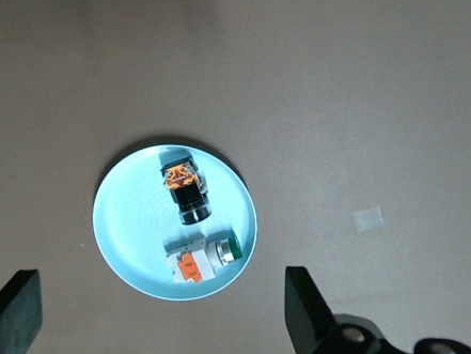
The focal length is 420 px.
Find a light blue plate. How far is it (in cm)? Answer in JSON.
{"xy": [137, 222], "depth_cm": 47.8}
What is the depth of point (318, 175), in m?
0.446
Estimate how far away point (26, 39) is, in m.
0.455
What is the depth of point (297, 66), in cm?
42.7
